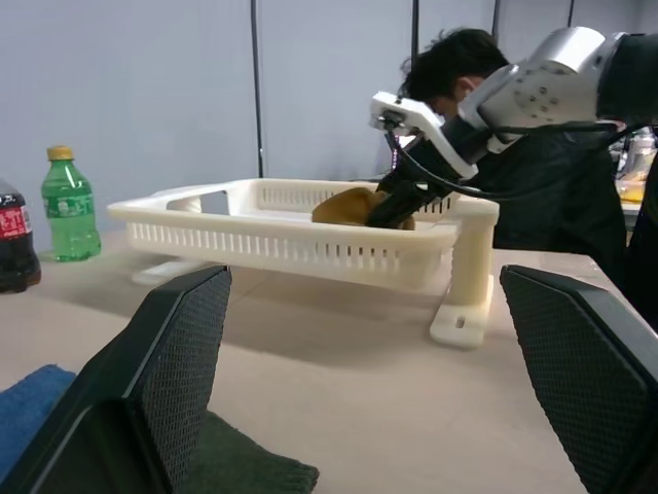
Query: Give me the depth of the spot at column 587, row 321.
(A) 68 mm (B) 33 mm (C) 47 mm
Result: A
Query: Give me the depth of the spot at column 29, row 417.
(A) 244 mm (B) 515 mm (C) 355 mm (D) 168 mm
Result: A
Query: Give me the depth of the spot at column 478, row 430.
(A) 474 mm (B) 944 mm (C) 238 mm (D) 1882 mm
Result: C
Query: Give me the depth of the spot at column 68, row 311.
(A) 2005 mm (B) 435 mm (C) 934 mm
Result: B
Query: Give me the depth of the spot at column 178, row 213.
(A) 372 mm (B) 815 mm
Result: A
